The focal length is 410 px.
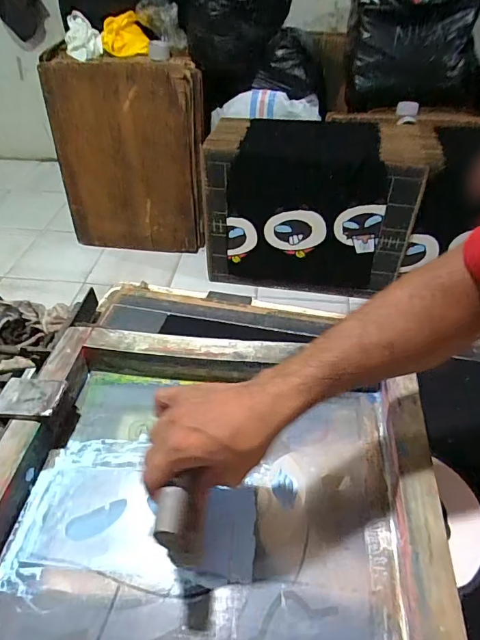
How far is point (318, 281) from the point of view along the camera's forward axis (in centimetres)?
177.1

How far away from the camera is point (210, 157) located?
4.902ft

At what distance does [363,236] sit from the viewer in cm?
157.8

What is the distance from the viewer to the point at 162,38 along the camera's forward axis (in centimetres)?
161.5

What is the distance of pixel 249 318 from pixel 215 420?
0.34m

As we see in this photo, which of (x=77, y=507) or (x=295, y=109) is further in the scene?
(x=295, y=109)

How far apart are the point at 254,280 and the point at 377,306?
147.7 centimetres

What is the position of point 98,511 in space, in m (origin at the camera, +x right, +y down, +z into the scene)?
(-0.153, 0.208, 0.446)

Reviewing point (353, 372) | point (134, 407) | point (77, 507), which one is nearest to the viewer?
point (353, 372)

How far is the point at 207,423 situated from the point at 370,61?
174.5 centimetres

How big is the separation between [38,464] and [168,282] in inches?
60.21

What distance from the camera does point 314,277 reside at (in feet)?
5.79

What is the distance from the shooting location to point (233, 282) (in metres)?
1.86

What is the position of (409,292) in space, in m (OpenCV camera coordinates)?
(0.150, -0.024, 0.364)

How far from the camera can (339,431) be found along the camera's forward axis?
1.634ft

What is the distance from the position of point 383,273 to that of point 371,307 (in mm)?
1368

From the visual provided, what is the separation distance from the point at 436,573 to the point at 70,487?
377mm

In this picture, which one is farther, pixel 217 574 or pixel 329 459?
pixel 329 459

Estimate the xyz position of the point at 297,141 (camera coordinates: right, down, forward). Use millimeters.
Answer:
(222, -694, 1599)

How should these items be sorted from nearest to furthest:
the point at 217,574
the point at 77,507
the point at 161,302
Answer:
1. the point at 217,574
2. the point at 77,507
3. the point at 161,302

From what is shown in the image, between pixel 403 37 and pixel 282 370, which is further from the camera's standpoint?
pixel 403 37

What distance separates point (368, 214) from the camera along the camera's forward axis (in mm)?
1527

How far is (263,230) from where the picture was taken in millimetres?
1660
